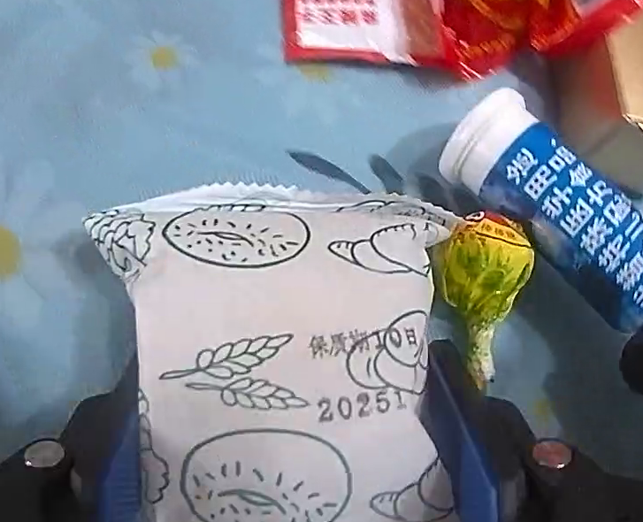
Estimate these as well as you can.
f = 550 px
1. Quick check: how far is the point at <412, 277> from the point at <369, 513>?
(A) 13 cm (B) 7 cm (C) 4 cm
C
2. Is the point at <412, 277> nearer the camera than the point at <166, 66> is?
(A) Yes (B) No
A
3. Which is closer to where the photo was taken from, the point at <340, 324> or the point at <217, 142>?
(A) the point at <340, 324> (B) the point at <217, 142>
A
4. Along the viewing direction, how far away is the point at <341, 396>?
(A) 9 cm (B) 25 cm (C) 15 cm
A
5. The point at <369, 513> closer than 5.5 cm to the lens?
(A) No (B) Yes
A
